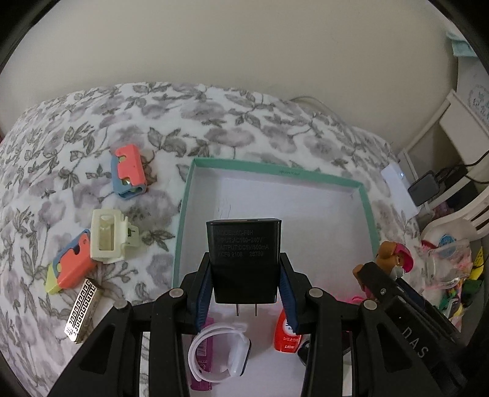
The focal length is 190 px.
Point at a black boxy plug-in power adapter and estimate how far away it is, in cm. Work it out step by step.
Pixel: (243, 247)
Endpoints: (210, 262), (278, 260)
Span in pixels = sqrt((278 - 210)**2 + (262 - 260)**2) = 68 px
Real span ~ 3.9 cm
Depth = focal length * real span / span in pixels = 190 * 3.9 / 68 = 10.9 cm
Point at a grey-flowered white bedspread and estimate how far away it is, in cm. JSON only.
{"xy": [191, 113], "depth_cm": 26.6}
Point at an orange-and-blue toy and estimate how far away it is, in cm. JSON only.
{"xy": [126, 165], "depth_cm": 18.7}
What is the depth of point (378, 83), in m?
0.268
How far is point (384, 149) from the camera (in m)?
0.347
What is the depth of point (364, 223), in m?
0.219
